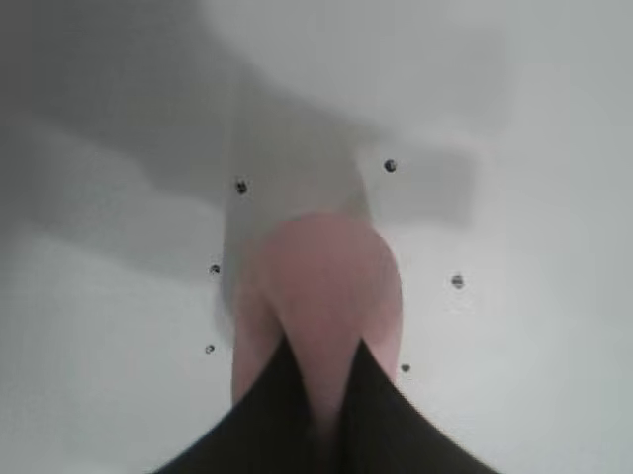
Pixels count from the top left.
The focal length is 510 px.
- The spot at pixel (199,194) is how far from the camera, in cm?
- I'd say 15.6 cm.
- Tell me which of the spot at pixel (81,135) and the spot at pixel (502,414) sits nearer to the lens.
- Pretty sure it's the spot at pixel (81,135).
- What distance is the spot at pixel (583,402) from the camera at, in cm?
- It's roughly 17.5 cm from the lens.
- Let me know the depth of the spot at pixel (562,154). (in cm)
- Close to 15.6 cm.
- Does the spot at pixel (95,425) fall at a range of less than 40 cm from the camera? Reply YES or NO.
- YES
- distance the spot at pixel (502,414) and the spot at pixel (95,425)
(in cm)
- 13.8 cm
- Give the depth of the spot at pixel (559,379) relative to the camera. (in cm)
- Estimated at 17.3 cm.
